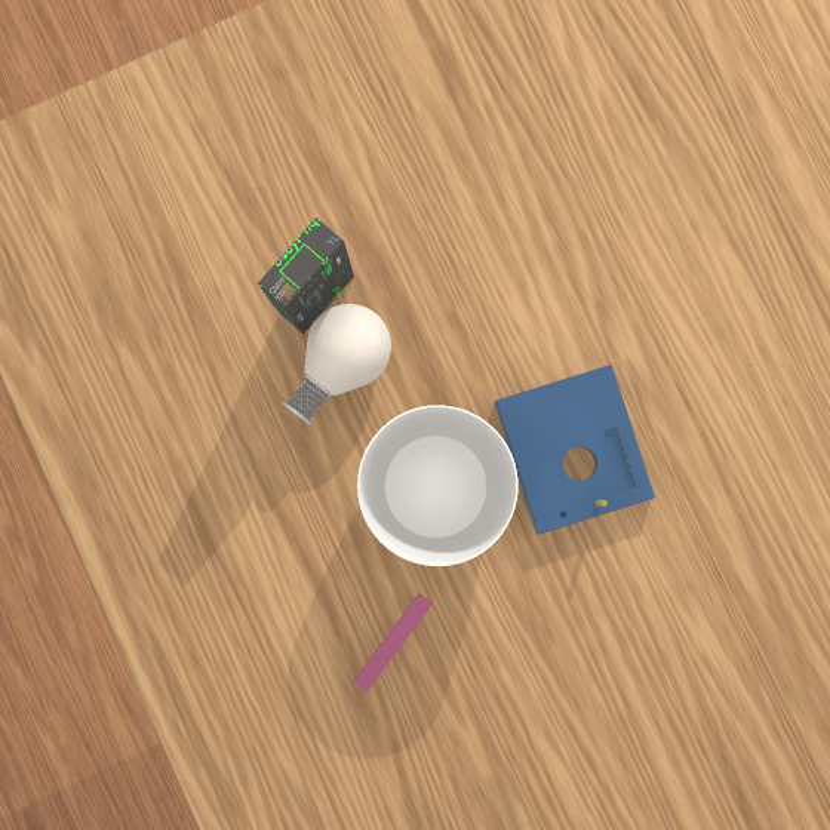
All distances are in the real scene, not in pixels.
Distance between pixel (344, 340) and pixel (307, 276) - 6.3 centimetres
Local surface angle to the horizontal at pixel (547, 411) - 0°
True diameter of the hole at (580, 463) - 2.5 centimetres
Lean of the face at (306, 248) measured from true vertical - 90°
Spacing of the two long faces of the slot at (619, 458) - 1.0 centimetres
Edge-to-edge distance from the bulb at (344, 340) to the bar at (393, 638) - 14.1 centimetres
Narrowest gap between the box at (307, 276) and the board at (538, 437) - 13.6 centimetres
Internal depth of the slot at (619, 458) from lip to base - 0.4 centimetres
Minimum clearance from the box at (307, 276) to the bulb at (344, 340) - 0.6 centimetres
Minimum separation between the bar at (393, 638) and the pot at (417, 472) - 3.4 centimetres
